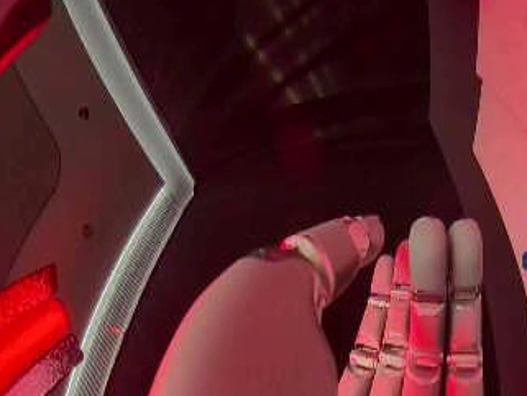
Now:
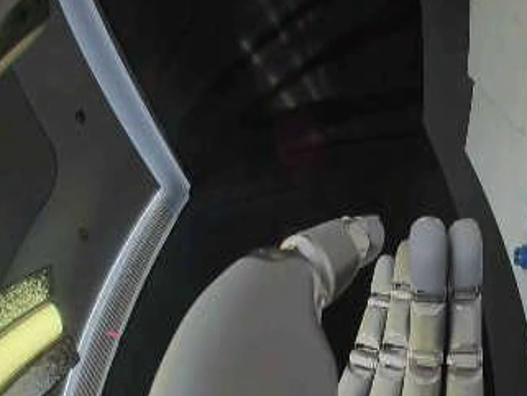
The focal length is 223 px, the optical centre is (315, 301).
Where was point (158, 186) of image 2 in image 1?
[162, 183]
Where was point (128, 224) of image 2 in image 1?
[132, 221]
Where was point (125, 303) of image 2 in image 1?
[128, 300]
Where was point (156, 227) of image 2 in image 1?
[160, 224]
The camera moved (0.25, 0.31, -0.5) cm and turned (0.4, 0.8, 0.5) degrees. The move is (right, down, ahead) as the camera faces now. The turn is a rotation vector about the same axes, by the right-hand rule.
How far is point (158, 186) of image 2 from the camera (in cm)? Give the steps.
In image 1: (162, 183)
Lens distortion: too large to triangulate
Estimated depth ≈ 142.9 cm
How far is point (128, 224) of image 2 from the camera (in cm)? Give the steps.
In image 1: (132, 221)
Lens distortion: too large to triangulate
Estimated depth ≈ 127.0 cm
